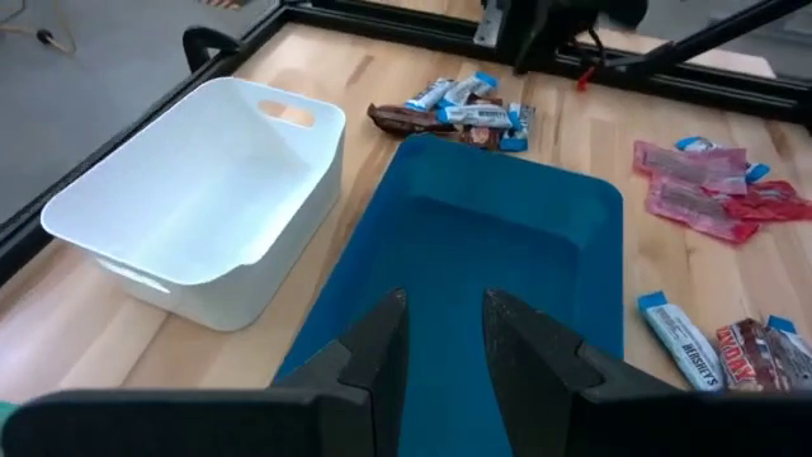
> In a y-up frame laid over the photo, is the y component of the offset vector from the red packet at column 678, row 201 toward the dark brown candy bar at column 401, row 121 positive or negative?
Positive.
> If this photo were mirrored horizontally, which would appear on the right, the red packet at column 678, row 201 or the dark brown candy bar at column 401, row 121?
The dark brown candy bar.
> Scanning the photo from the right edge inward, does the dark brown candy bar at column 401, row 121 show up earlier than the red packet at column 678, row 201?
No.
